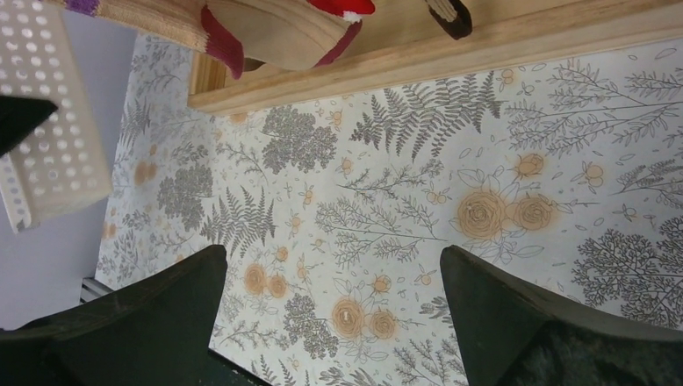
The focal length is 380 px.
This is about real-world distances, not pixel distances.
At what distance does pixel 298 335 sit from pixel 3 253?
0.625m

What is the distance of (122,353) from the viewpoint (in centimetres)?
7.5

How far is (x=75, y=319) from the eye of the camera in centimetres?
7.2

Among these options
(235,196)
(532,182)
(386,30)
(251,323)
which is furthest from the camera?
(235,196)

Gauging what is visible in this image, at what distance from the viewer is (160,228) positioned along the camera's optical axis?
2.053 ft

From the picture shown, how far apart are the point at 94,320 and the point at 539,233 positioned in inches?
12.11

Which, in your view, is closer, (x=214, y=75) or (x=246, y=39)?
(x=246, y=39)

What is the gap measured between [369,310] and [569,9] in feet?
0.982

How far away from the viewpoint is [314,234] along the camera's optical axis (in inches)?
16.99

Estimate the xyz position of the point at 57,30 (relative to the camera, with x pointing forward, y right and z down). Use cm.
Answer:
(39.2, -29.7, -17.0)

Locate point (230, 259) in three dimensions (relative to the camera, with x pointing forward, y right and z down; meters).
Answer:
(0.512, -0.152, 0.090)

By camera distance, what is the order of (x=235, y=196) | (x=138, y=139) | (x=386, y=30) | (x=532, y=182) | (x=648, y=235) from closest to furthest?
(x=648, y=235) < (x=532, y=182) < (x=386, y=30) < (x=235, y=196) < (x=138, y=139)

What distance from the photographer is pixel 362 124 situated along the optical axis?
0.414 metres

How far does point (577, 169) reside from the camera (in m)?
0.292

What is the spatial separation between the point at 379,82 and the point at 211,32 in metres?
0.198

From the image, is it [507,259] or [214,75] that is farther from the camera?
[214,75]

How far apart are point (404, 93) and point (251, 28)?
0.168m

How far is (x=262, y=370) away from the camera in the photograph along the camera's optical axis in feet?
1.483

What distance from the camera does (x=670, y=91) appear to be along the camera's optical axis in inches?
10.50

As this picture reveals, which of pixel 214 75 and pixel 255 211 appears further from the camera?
pixel 214 75

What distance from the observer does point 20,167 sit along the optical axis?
361mm

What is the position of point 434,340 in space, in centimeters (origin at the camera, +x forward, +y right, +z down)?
(33.7, 8.4, 13.3)

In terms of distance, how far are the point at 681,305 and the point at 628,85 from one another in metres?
0.157
